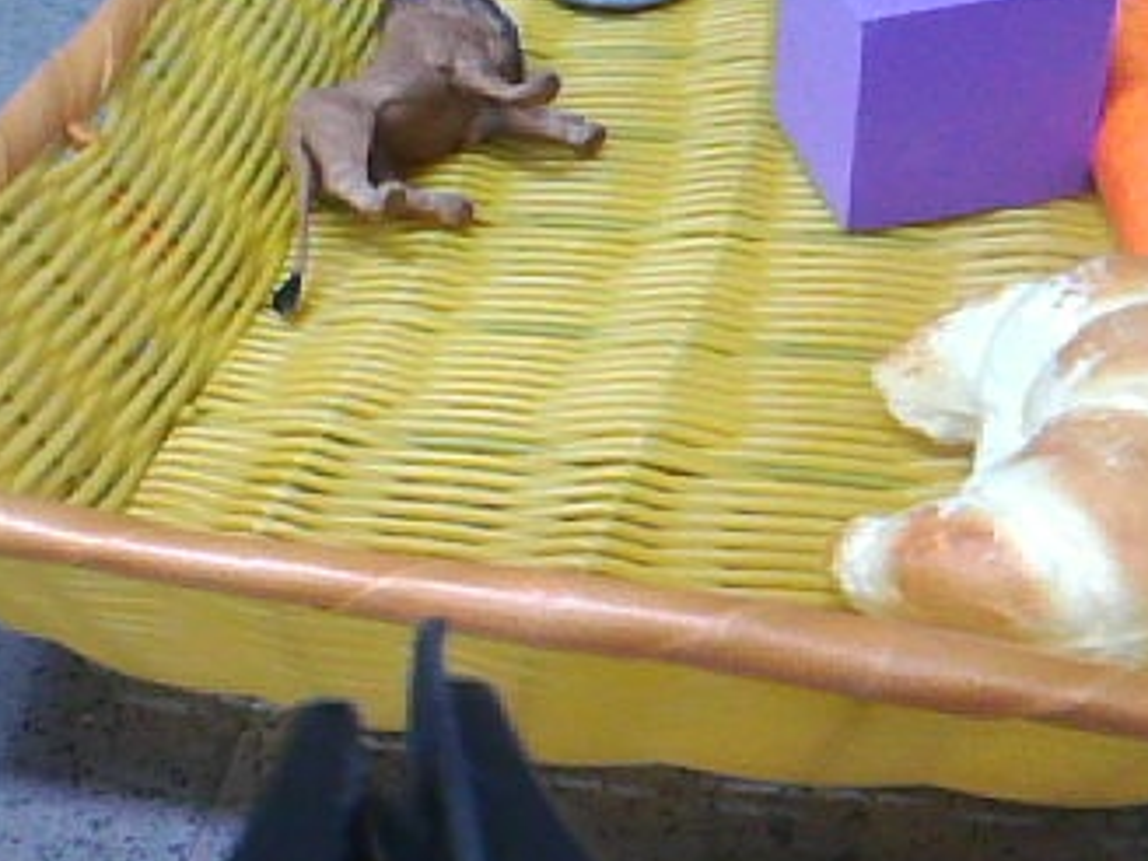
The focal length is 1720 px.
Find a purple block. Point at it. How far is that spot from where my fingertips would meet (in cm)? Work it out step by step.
Where the fingertips would meet: at (410, 828), depth ≈ 11.7 cm
Purple block: at (950, 8), depth ≈ 38.2 cm
Ahead = object depth - fingertip depth = 38.2 - 11.7 = 26.5 cm
Right of the fingertips ≈ 12.6 cm
Down from the fingertips ≈ -10.8 cm
Total distance = sqrt(ahead^2 + right^2 + down^2) = sqrt(26.5^2 + 12.6^2 + (-10.8)^2) = 31.3 cm
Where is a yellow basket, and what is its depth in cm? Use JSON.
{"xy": [575, 428], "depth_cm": 36.2}
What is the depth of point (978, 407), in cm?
33.1
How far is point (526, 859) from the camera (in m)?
0.089
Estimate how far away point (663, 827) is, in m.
0.296
